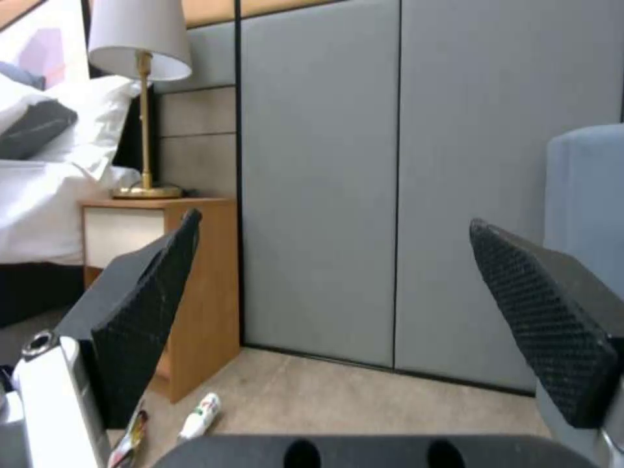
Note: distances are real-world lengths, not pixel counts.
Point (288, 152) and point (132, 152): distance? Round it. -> 65 centimetres
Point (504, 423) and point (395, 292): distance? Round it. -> 38 centimetres
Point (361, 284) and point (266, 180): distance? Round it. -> 43 centimetres
